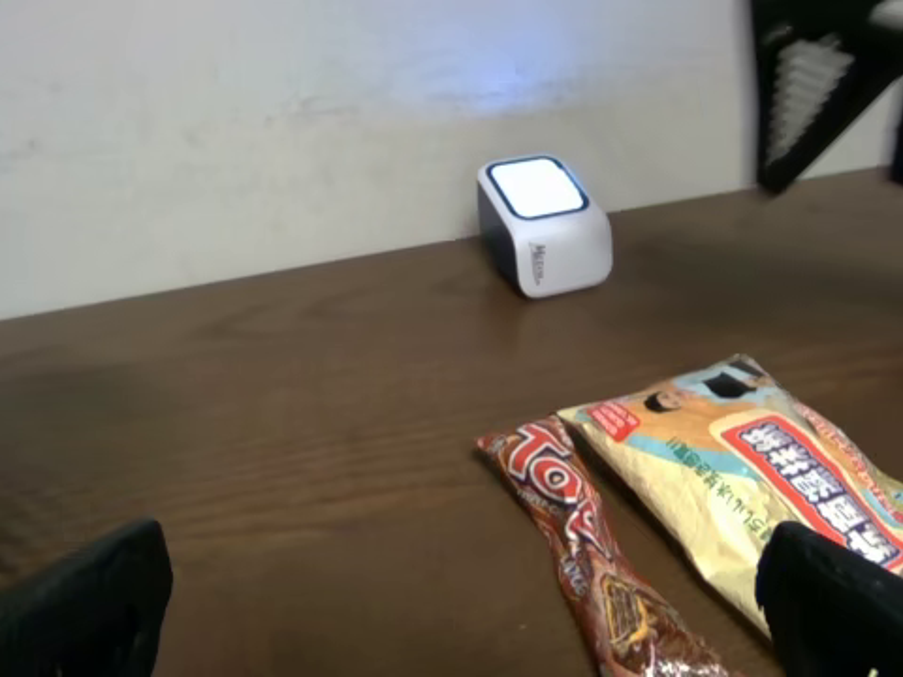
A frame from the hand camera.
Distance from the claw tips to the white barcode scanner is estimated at 42.4 centimetres.
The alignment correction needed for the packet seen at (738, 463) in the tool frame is 12.9 centimetres right and 10.4 centimetres down.
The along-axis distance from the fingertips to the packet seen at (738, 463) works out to 15.8 centimetres.
